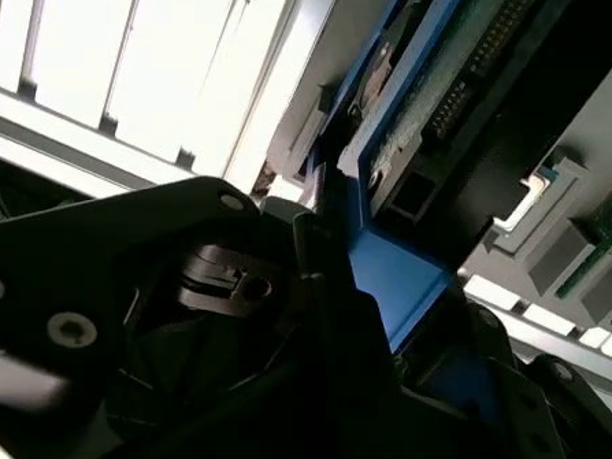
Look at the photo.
Measured from the camera, point <207, 71> is 10 in away.
The z-distance from the camera to point <319, 47> is 10 in.
The distance between the lens and point <269, 388> is 3 in.
In camera coordinates, point <197, 8> has a depth of 10 in.
Point <137, 133> lies at roughly 11 in from the camera.
The distance from the camera to point <118, 367> is 3 in.
The vector from point <319, 47> to point <137, 133> has a length of 4 in.
